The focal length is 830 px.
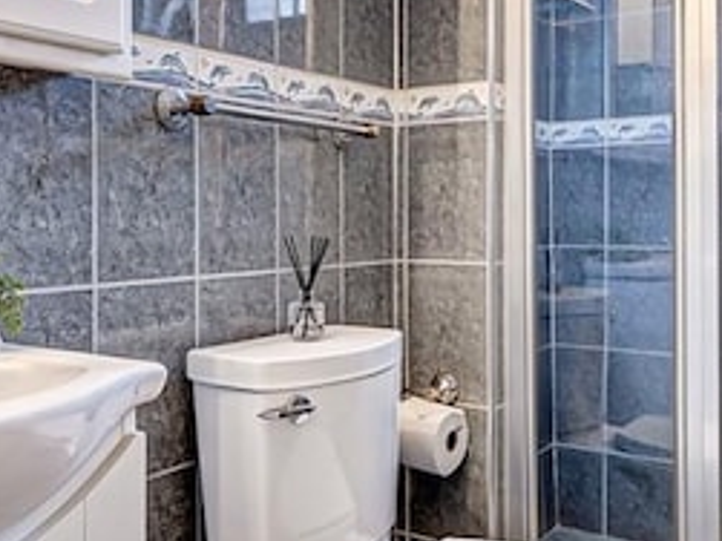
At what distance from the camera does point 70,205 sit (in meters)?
1.16

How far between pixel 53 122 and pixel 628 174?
118 cm

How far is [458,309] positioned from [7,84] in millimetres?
1052

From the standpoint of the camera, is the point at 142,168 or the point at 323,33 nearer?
the point at 142,168

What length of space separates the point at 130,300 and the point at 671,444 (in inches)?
43.9

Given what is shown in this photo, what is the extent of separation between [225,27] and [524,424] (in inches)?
40.5

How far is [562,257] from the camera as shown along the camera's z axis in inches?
72.0

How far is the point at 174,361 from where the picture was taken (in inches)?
52.2

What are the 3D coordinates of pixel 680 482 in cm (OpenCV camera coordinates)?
(63, 42, 170)

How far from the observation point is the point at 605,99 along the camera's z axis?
1784 millimetres

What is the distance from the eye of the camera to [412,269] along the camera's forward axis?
6.10ft

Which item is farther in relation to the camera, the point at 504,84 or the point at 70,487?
the point at 504,84

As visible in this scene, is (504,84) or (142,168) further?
(504,84)

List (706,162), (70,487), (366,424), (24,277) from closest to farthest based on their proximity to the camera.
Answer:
(70,487), (24,277), (366,424), (706,162)

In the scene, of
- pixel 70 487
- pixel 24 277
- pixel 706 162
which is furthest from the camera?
pixel 706 162

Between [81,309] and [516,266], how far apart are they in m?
0.95

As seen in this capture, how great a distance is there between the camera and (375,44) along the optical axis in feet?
5.81

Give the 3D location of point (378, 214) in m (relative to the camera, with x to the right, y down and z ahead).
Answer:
(0.04, -0.13, 1.79)

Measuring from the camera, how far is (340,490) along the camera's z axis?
4.37 feet

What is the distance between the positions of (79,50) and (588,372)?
50.3 inches

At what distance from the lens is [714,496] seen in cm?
167

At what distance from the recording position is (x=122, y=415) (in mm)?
830

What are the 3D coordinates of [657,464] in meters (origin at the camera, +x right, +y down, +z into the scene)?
(0.61, 0.39, 1.75)
